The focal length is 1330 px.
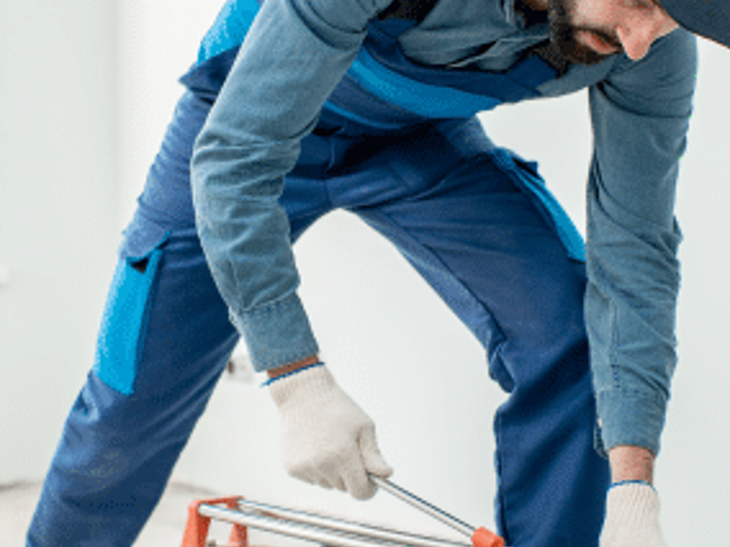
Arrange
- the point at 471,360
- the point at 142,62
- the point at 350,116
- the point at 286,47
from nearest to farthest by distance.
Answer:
the point at 286,47, the point at 350,116, the point at 471,360, the point at 142,62

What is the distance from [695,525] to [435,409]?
58 centimetres

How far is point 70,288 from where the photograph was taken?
3302mm

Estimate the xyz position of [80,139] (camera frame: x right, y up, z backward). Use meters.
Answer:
(-0.71, 0.33, -3.29)

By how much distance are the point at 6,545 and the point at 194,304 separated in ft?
4.07

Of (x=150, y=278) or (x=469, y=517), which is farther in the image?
(x=469, y=517)

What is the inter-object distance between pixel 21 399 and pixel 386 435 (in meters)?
1.08

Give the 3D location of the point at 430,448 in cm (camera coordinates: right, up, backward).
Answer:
(12, -33, -253)

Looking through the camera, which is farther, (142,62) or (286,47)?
(142,62)

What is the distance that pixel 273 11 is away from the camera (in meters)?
1.25

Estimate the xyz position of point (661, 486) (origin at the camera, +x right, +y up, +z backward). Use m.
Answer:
(0.47, -0.34, -2.14)

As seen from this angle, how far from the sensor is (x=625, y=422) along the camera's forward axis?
4.63ft

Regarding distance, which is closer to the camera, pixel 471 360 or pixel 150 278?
pixel 150 278

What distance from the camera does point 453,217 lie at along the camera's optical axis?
159 centimetres

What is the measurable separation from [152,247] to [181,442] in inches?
10.7

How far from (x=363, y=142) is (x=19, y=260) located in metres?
1.82

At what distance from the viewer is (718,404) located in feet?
6.78

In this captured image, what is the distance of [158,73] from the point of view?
10.5 feet

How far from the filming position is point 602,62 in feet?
4.52

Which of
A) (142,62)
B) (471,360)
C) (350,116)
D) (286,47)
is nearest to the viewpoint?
(286,47)

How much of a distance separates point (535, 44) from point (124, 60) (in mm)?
2129

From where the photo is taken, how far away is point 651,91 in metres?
1.44

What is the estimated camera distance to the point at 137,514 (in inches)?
66.6
